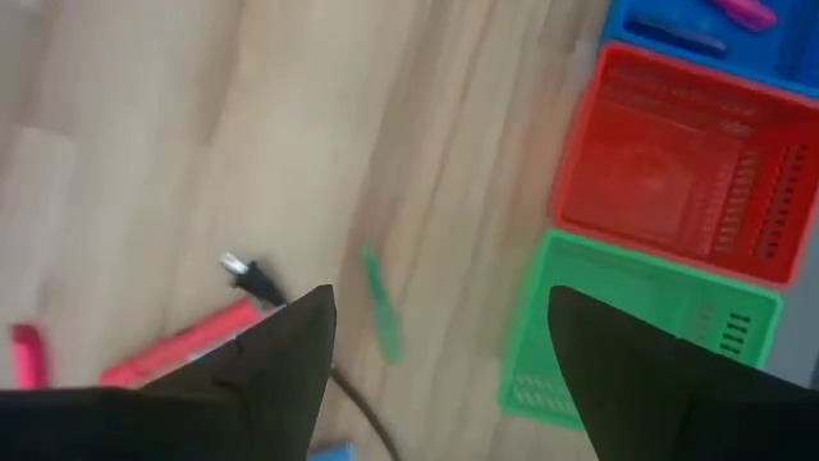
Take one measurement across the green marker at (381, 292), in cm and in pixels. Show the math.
Actual span ≈ 8.4 cm
Edges: (373, 251), (395, 363)
Span in pixels = √((395 − 373)² + (363 − 251)²) = 114 px
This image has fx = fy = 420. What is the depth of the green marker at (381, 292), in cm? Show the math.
Depth = focal length × actual span / span in pixels = 420 × 8.4 / 114 = 30.9 cm
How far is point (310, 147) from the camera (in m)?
0.295
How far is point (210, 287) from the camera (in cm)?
29.7
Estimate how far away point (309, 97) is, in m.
0.294
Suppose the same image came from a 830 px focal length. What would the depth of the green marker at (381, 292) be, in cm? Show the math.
Depth = focal length × actual span / span in pixels = 830 × 8.4 / 114 = 61.2 cm
